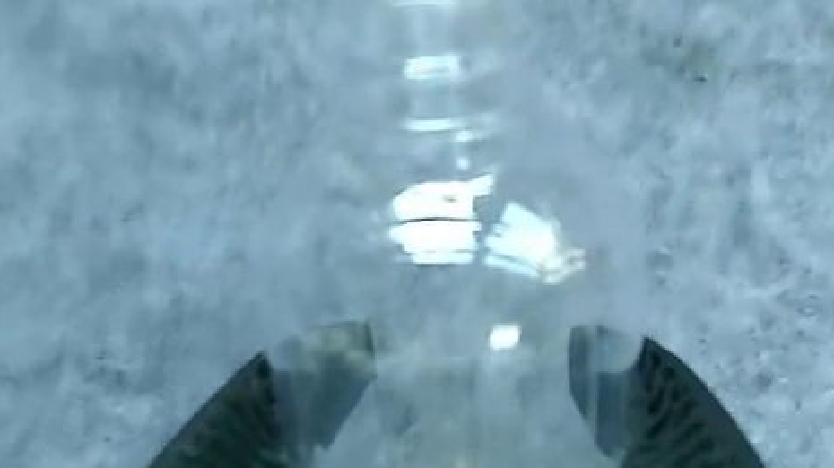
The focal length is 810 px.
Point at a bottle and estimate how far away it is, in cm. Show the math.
Location: (488, 248)
Edges: (338, 278), (641, 292)
Apparent size = sqrt((641 - 338)**2 + (292 - 278)**2) = 303 px
True size ~ 4.9 cm
Depth = focal length * true size / apparent size = 810 * 4.9 / 303 = 13.1 cm
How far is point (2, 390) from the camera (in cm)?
13.4
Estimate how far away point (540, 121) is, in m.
0.13
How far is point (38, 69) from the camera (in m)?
0.13
